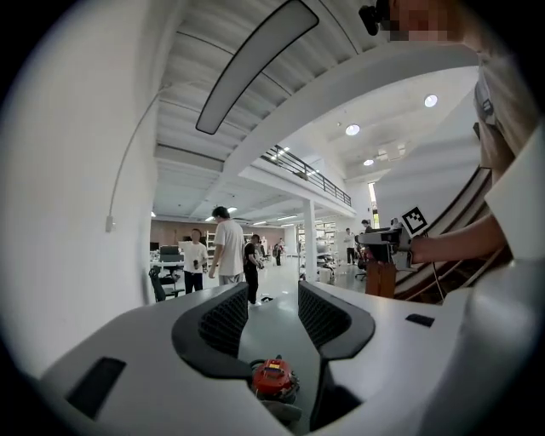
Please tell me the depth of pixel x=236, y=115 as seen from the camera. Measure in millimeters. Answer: 1216
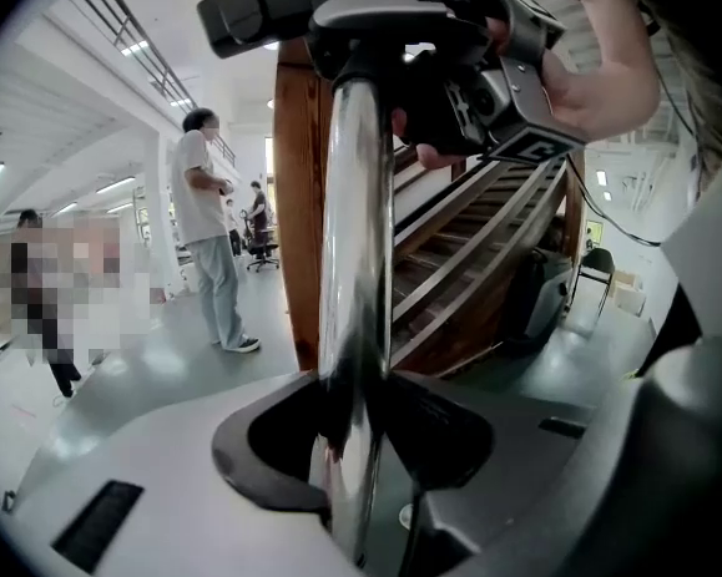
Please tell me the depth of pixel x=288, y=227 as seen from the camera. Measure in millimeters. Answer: 295
